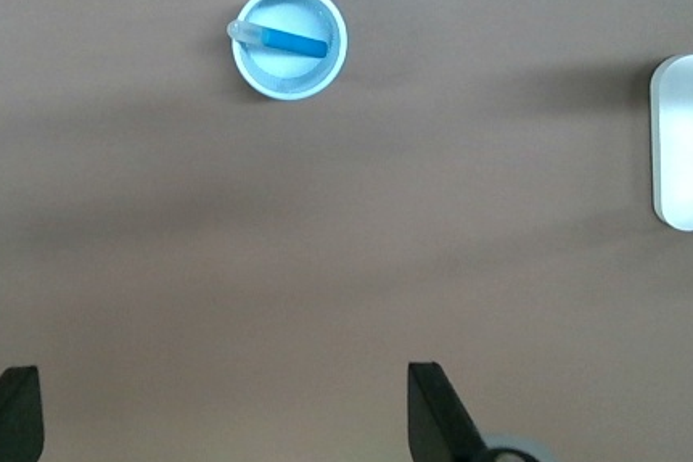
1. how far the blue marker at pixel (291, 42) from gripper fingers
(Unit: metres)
The gap is 0.391 metres.
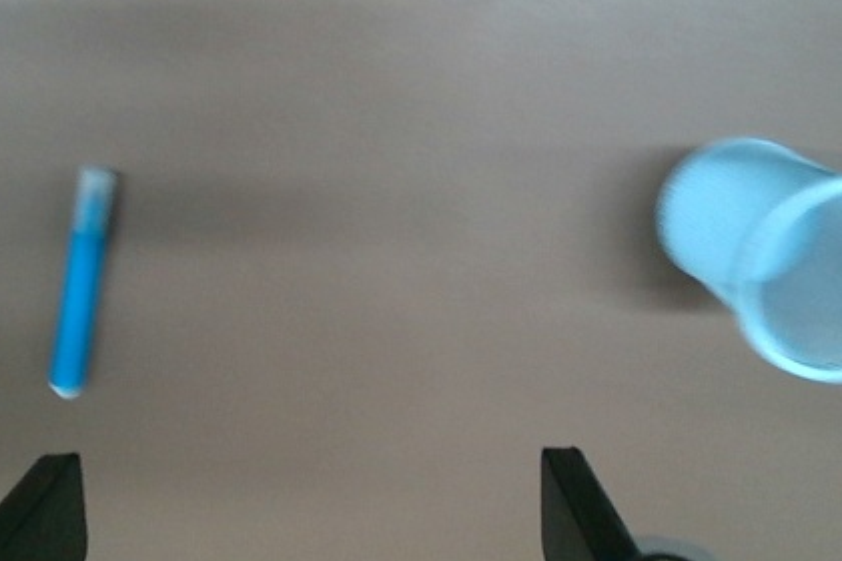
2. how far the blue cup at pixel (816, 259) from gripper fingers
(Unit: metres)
The gap is 0.326 metres.
